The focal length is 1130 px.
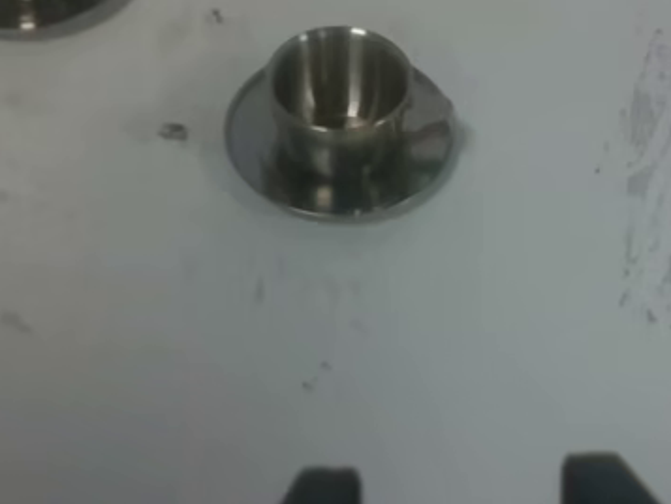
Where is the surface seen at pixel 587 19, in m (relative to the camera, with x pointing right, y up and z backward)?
(0.118, 0.109, -0.524)

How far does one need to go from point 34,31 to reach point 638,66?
0.884 feet

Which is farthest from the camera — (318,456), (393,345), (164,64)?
(164,64)

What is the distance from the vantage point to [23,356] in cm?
41.5

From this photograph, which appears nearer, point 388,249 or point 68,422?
point 68,422

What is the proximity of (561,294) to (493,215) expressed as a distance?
45 mm

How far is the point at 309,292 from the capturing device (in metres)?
0.430

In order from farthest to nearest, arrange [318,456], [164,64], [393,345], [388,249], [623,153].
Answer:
[164,64], [623,153], [388,249], [393,345], [318,456]

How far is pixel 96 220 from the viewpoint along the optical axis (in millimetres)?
453

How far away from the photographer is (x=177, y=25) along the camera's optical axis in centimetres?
52.2

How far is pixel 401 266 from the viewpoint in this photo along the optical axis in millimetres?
438

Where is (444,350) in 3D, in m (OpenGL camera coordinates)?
(0.040, -0.036, -0.414)

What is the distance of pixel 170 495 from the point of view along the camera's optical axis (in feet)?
1.251

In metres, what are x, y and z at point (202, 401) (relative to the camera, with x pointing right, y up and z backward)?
(-0.047, -0.052, -0.402)

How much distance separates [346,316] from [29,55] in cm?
19.7

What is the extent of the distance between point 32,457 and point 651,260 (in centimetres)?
23.9

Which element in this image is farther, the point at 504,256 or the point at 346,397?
the point at 504,256

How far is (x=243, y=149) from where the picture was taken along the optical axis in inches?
18.23

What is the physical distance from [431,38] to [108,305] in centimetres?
19.5

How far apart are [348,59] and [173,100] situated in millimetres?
82

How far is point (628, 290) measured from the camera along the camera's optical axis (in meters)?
0.429

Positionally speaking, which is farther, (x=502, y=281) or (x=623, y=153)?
(x=623, y=153)

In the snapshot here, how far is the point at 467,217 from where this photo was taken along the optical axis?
1.485 feet
